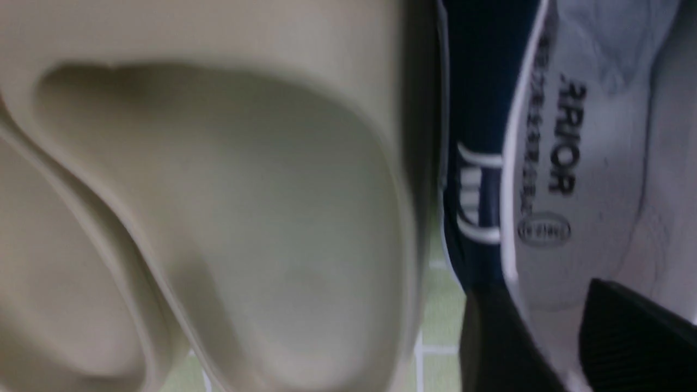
Would you say pixel (175, 216) sits under 30 cm away from the camera? Reply YES or NO.
Answer:
YES.
Check whether the distance from the camera to pixel (34, 198) exceeds 30 cm. Reply YES or NO.
Answer:
NO.
Depth of pixel (180, 255) from the viewer? Tell me briefly.
Answer:
Pixel (180, 255) lies at roughly 16.1 cm from the camera.
What's the distance to pixel (211, 375) from the camera position? Tell me briefly.
Answer:
In camera coordinates, pixel (211, 375) has a depth of 18.4 cm.
Does pixel (395, 28) lie beyond 6 cm of the camera? Reply YES or NO.
Answer:
YES.
Is pixel (77, 211) less than 7 cm out from the lens? Reply YES or NO.
Answer:
NO.
Work out how far pixel (72, 53) is from the camera's viewpoint. Tell me briefly.
Answer:
From where the picture was taken, pixel (72, 53) is about 9.1 cm away.
What's the straight distance from pixel (72, 53) over to pixel (180, 255)? Tell me briefly.
Answer:
The direct distance between pixel (72, 53) and pixel (180, 255) works out to 8.3 cm.
